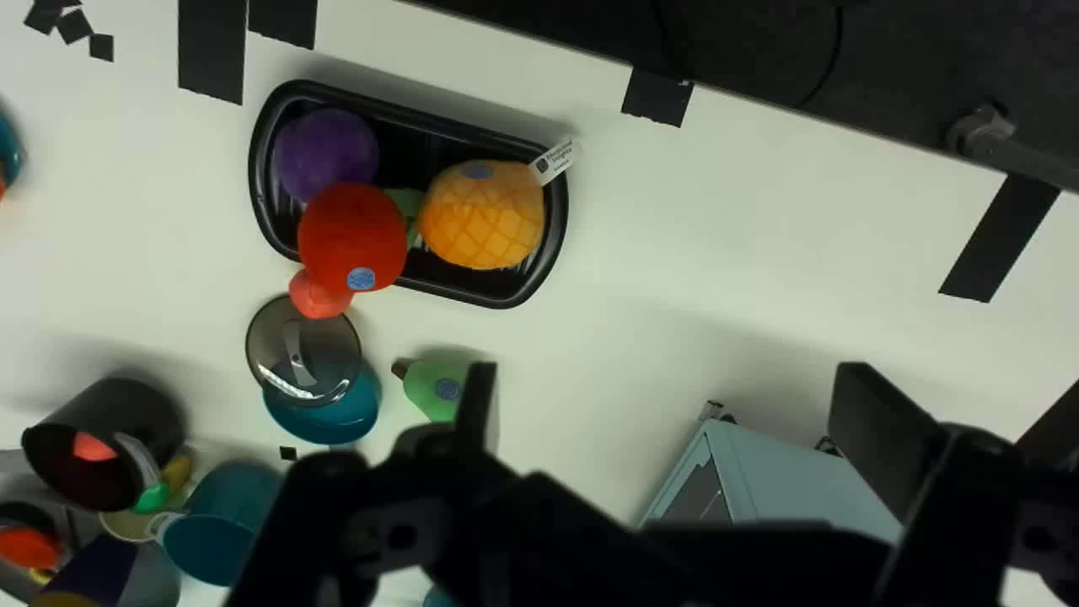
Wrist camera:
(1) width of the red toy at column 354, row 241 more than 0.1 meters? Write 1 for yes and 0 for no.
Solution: 0
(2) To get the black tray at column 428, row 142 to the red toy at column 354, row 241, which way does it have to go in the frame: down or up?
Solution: Down.
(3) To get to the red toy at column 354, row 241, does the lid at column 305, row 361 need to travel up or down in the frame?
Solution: Up.
